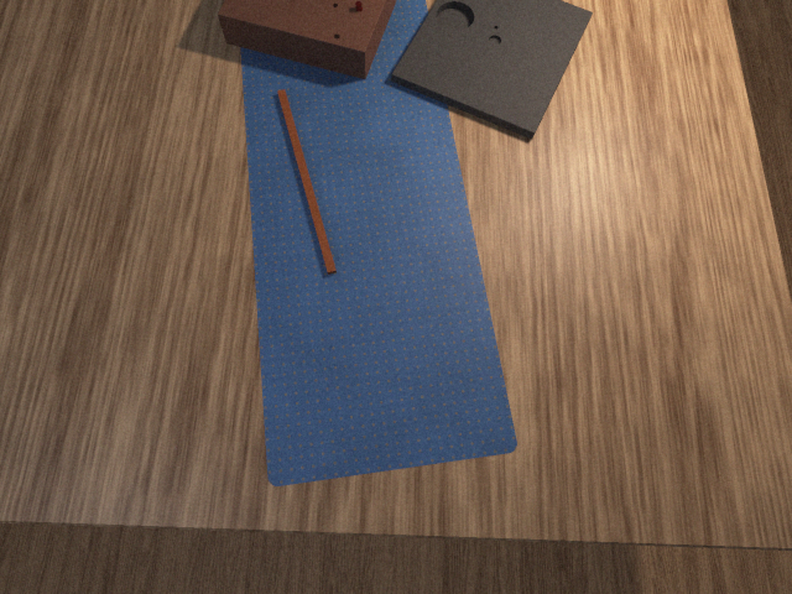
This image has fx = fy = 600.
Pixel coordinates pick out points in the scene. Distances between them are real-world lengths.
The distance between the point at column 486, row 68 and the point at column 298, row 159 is 0.235 m.
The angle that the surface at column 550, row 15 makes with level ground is 0 deg.
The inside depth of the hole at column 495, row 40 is 0.004 m.
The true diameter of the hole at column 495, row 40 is 0.014 m.
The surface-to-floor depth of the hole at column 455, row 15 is 0.010 m.
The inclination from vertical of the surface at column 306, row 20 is 90 deg.
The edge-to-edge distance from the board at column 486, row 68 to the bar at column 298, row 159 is 0.118 m.
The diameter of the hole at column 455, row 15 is 0.044 m.
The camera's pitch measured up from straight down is 21 deg.
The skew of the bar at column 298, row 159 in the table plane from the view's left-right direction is 74 deg.
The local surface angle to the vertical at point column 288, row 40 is 0 deg.
